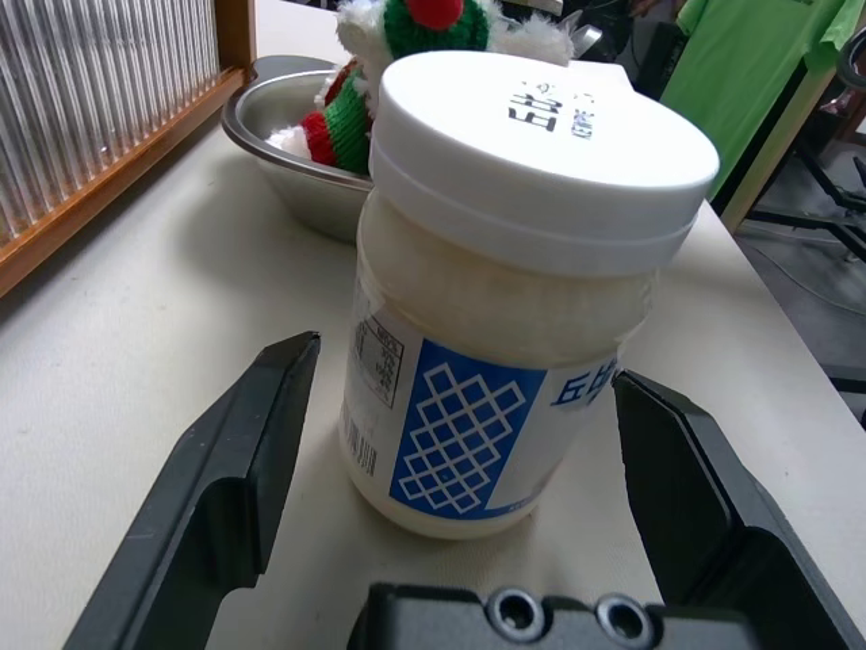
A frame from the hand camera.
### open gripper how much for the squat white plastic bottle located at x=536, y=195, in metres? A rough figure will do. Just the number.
0.05

